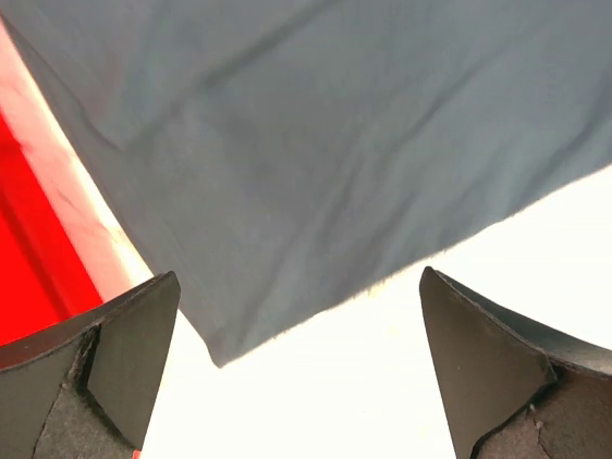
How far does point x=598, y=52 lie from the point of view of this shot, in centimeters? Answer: 27.6 cm
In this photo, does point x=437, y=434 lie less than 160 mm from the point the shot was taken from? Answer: no
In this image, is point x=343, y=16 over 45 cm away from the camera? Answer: no
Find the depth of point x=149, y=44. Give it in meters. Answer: 0.288 m
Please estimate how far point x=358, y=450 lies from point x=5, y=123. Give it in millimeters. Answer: 362 mm
